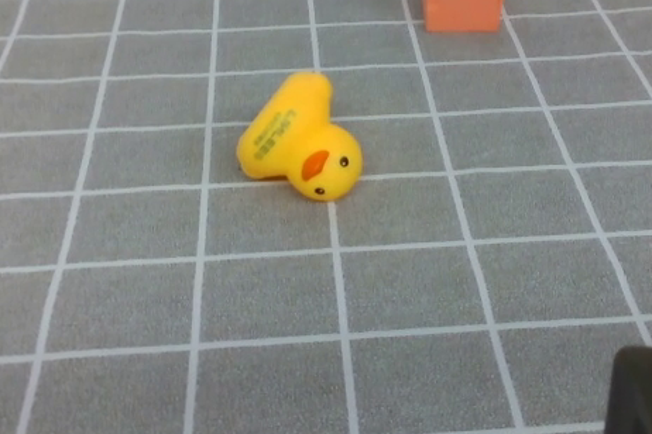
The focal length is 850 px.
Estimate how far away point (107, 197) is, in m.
0.335
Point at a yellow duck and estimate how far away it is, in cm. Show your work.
Location: (292, 143)
Edge pixels: (262, 108), (357, 179)
Span in pixels = √((357 - 262)² + (179 - 108)²) = 119 px
True span ≈ 4.4 cm
Depth = focal length × true span / span in pixels = 850 × 4.4 / 119 = 31.4 cm
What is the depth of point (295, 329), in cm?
28.5
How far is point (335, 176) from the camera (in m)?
0.316
